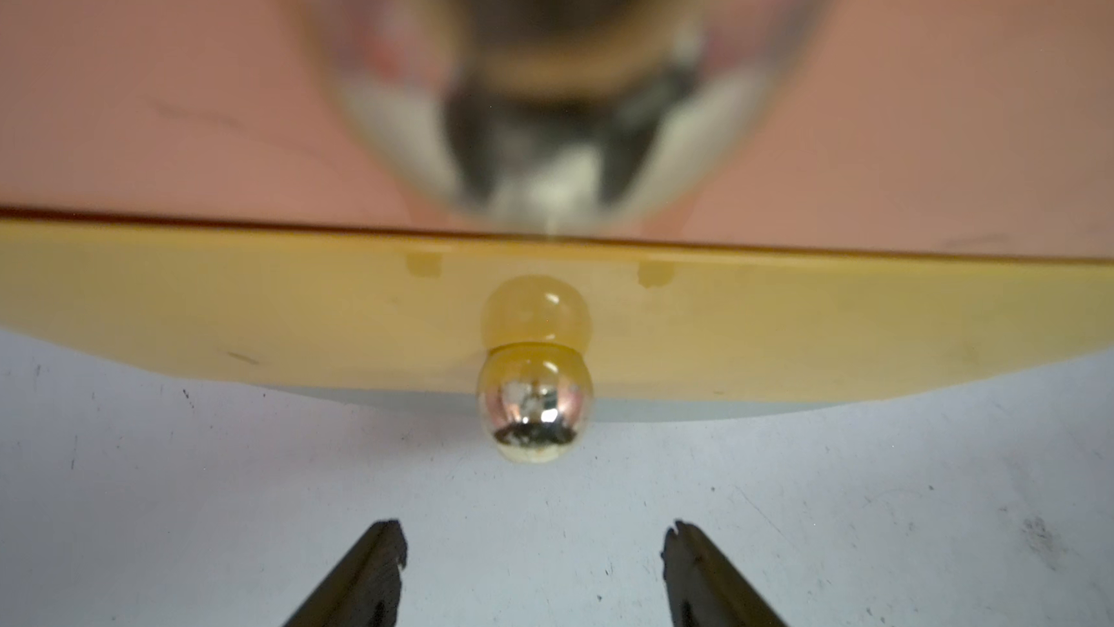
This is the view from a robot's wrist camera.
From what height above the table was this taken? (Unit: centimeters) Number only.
22.3
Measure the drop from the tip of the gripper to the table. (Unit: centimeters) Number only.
11.6
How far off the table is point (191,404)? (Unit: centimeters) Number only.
0.0
